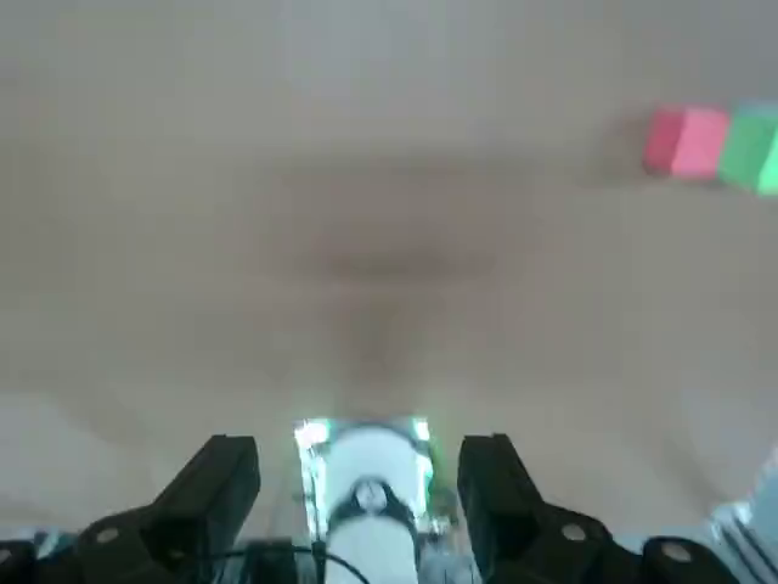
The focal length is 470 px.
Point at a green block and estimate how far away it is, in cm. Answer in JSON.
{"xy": [749, 157], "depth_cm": 43.7}
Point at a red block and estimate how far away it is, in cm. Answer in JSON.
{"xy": [687, 136], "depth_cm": 46.4}
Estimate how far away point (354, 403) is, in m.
0.69
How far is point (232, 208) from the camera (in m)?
0.54
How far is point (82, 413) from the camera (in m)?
0.68
